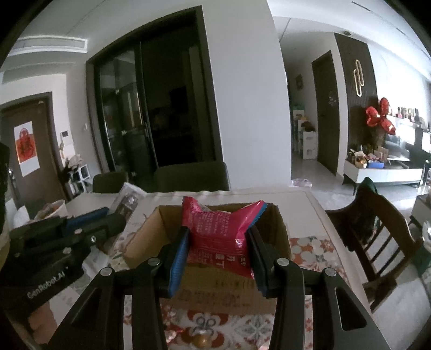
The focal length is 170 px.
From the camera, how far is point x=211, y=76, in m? about 1.14 metres
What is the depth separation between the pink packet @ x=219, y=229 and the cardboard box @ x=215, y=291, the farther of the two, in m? about 0.08 metres
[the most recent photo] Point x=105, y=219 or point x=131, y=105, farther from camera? point x=131, y=105
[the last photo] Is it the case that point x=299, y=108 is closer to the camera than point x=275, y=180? no
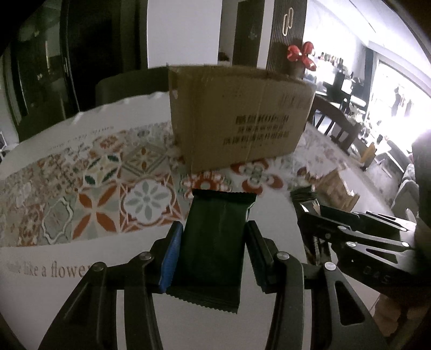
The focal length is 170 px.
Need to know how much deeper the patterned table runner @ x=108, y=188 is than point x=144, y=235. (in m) about 0.05 metres
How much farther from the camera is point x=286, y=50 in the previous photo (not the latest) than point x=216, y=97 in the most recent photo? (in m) 2.05 metres
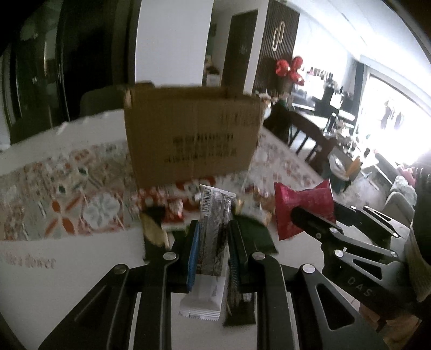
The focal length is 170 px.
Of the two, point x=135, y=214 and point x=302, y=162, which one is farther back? point x=302, y=162
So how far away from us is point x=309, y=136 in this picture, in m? about 0.57 metres
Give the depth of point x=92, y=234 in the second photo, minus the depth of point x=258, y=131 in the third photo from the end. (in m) -1.11 metres
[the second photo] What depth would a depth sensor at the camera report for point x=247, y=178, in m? about 0.27 metres
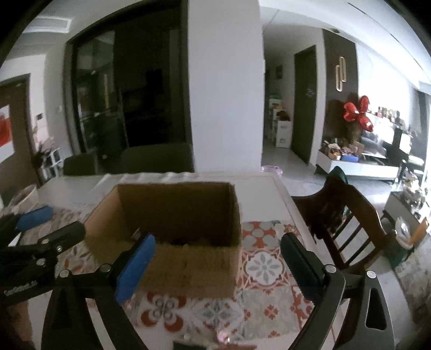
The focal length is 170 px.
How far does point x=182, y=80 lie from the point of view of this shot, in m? about 1.12 metres
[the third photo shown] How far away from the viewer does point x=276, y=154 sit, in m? about 0.44 metres
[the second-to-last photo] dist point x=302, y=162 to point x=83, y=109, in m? about 0.88 metres
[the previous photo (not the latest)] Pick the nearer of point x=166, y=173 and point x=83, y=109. point x=166, y=173
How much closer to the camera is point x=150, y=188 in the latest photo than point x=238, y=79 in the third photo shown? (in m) 2.29 metres
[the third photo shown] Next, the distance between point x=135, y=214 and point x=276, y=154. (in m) about 0.38 metres
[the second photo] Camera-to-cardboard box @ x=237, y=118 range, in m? about 0.21 metres
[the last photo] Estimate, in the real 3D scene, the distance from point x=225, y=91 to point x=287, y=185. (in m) about 1.41 metres
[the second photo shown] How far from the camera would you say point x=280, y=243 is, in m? about 0.19 metres
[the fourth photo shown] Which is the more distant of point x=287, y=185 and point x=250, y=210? point x=287, y=185
